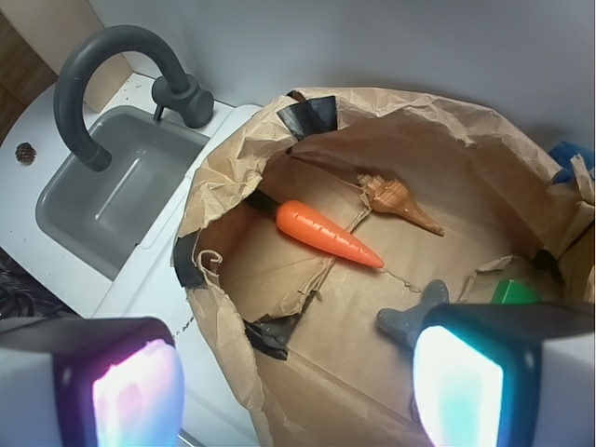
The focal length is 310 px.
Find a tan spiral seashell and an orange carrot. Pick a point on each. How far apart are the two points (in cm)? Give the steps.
Tan spiral seashell: at (389, 196), depth ≈ 24.9 cm
Orange carrot: at (299, 221), depth ≈ 24.8 cm
Difference across the image ≈ 7.7 cm
Depth difference = 24.9 - 24.8 = 0.1 cm
Total distance = √(difference across the image² + depth difference²) = √(7.7² + 0.1²) = 7.7 cm
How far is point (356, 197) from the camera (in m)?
0.27
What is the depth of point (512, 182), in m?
0.20
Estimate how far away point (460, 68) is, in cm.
19.1
